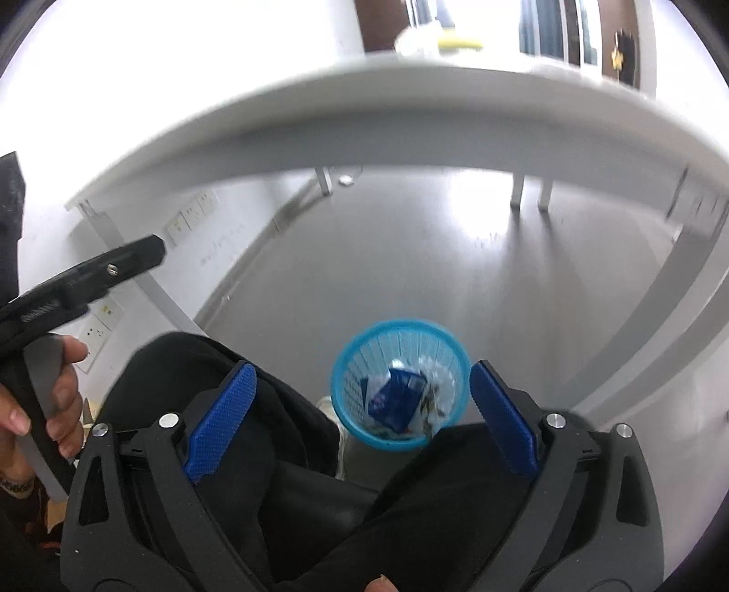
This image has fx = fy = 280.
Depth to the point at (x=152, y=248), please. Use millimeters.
101mm.
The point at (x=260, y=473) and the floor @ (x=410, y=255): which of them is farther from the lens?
The floor @ (x=410, y=255).
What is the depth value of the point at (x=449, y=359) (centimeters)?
53.8cm.
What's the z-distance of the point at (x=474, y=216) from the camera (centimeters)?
113.4cm.
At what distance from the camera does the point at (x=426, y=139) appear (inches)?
5.0in.
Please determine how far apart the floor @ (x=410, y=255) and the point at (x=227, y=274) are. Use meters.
0.730m.
